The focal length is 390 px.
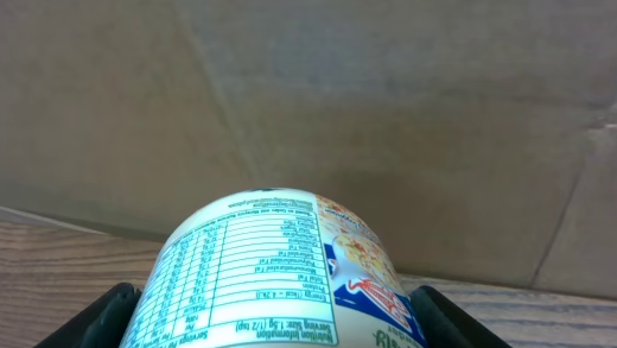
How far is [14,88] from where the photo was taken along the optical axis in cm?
19.8

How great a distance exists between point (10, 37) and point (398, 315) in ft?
0.670

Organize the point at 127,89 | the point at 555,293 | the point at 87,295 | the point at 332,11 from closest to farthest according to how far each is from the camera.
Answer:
the point at 332,11, the point at 127,89, the point at 555,293, the point at 87,295

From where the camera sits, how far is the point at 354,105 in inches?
5.97

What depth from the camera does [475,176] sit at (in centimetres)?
16.6

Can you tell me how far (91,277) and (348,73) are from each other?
0.820ft

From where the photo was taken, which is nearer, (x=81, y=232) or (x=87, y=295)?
(x=87, y=295)

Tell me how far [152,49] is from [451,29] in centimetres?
11.4

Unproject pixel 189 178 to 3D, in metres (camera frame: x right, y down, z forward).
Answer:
(-0.070, 0.003, 0.223)

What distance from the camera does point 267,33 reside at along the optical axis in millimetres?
136

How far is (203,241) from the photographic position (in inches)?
3.14

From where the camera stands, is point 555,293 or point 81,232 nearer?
point 555,293

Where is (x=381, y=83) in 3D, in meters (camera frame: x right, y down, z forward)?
(0.026, -0.033, 0.141)

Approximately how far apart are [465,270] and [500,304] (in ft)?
0.077

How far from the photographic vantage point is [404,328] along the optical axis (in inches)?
2.77

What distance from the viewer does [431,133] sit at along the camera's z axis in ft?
0.505

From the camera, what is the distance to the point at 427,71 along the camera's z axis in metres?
0.133
